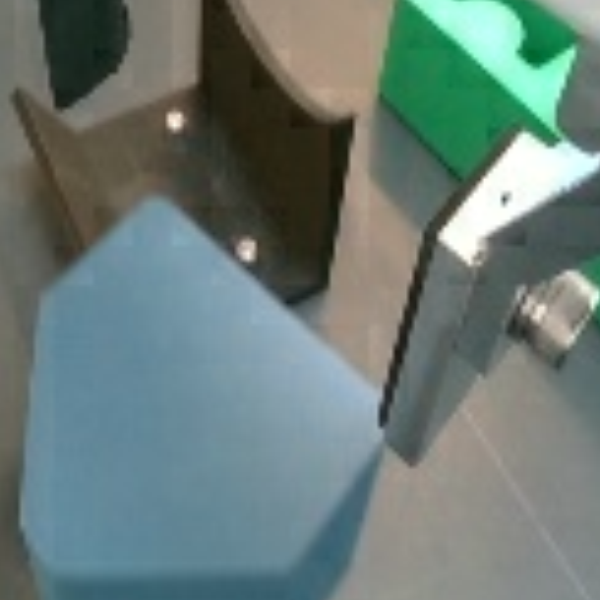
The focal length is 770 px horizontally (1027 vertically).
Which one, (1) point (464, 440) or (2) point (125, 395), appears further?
(1) point (464, 440)

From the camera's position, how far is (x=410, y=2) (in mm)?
393

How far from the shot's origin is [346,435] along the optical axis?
0.450 feet

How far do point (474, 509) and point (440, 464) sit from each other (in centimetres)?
1.9

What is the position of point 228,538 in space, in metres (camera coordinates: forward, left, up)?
(0.124, 0.012, -0.029)

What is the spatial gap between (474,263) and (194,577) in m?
0.056

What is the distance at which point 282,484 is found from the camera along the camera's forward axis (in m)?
0.130

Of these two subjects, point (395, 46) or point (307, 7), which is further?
point (307, 7)

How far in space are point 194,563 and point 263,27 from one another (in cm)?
36.6

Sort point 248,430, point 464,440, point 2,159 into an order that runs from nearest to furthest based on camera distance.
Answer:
point 248,430 → point 464,440 → point 2,159

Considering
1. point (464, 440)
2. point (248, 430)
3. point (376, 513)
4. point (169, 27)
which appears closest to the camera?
point (248, 430)

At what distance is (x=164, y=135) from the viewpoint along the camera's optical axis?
0.388 metres

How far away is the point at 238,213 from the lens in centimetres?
36.7

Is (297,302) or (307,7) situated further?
(307,7)

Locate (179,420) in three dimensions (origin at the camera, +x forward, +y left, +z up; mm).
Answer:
(135, 21, -16)

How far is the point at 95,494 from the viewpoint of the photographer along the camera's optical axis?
0.411 ft

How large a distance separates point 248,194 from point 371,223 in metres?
0.061

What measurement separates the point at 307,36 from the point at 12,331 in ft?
0.725

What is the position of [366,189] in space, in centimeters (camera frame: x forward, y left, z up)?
(39.5, -3.2, 4.1)

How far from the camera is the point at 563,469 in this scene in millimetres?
324

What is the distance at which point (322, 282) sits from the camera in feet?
1.154

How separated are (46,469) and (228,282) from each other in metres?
0.046

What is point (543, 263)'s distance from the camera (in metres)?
0.108
